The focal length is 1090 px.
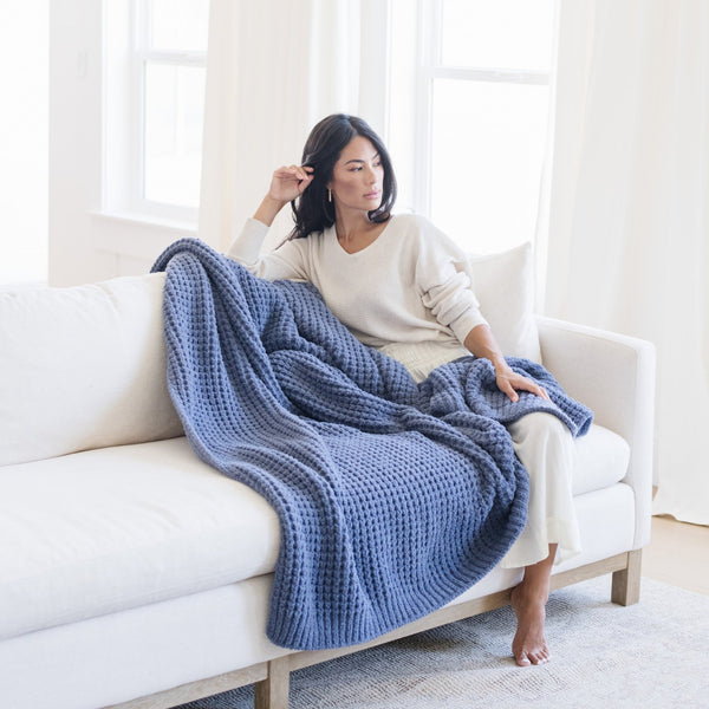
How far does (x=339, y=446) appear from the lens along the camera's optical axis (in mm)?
2170

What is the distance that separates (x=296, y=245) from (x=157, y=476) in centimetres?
89

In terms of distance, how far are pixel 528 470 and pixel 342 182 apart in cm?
87

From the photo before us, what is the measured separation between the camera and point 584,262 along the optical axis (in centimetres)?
322

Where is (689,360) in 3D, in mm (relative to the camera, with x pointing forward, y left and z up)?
(3104, -951, -18)

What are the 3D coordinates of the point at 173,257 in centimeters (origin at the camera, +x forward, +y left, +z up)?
(249, 41, 22)

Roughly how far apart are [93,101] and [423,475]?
11.3 feet

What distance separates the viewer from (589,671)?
221 cm

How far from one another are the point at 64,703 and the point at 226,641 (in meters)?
0.29

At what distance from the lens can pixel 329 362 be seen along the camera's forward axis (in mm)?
2475

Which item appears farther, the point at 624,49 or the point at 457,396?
the point at 624,49

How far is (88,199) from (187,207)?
0.58 metres

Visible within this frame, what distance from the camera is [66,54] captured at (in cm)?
504

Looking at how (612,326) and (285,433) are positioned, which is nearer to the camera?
(285,433)

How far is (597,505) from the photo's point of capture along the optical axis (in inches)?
95.0

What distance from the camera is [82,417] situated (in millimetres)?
2223

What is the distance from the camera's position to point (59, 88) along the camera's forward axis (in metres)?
5.14

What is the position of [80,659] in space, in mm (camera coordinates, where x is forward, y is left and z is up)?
(1707, 427, -477)

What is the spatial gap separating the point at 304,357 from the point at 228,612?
71 centimetres

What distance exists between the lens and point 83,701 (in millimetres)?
1713

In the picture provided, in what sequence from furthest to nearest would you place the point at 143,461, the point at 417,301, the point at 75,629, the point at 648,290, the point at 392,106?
1. the point at 392,106
2. the point at 648,290
3. the point at 417,301
4. the point at 143,461
5. the point at 75,629

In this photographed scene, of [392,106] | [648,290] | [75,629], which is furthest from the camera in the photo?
[392,106]

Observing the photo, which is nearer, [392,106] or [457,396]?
[457,396]
